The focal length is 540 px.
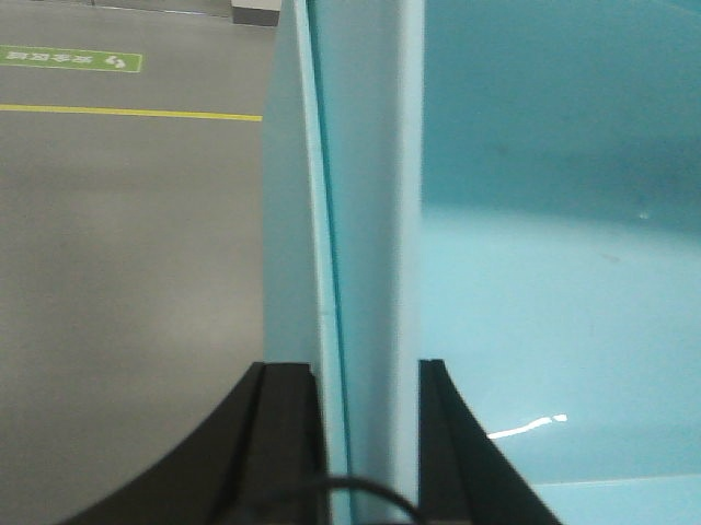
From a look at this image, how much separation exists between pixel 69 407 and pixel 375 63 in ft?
4.00

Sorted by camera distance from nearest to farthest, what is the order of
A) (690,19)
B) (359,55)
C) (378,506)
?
(378,506)
(359,55)
(690,19)

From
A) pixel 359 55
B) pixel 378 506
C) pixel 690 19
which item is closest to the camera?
pixel 378 506

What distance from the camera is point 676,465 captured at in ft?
0.77

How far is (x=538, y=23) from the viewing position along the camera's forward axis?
0.21 metres

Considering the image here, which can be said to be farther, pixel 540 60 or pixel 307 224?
pixel 540 60

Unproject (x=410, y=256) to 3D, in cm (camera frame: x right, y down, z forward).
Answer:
(1.2, 0.3, 9.2)

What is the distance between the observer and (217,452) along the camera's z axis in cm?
8.1

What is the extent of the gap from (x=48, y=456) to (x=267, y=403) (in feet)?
3.90

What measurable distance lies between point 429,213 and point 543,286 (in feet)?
0.18

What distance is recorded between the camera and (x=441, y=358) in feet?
0.73

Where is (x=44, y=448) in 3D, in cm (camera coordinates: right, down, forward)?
(-57.7, 41.2, 106.9)

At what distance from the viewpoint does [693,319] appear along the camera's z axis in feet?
0.76

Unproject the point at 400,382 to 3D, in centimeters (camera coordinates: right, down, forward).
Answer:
(1.0, 2.3, 8.8)

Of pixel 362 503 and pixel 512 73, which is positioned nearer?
pixel 362 503

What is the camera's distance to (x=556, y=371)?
225 millimetres

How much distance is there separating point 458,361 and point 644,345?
0.08 metres

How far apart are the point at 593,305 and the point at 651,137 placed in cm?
7.9

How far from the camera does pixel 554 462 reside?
0.724 ft

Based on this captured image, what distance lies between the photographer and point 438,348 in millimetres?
225

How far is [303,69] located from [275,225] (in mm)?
85

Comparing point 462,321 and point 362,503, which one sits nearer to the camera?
point 362,503

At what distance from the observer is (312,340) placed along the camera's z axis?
12.4 centimetres
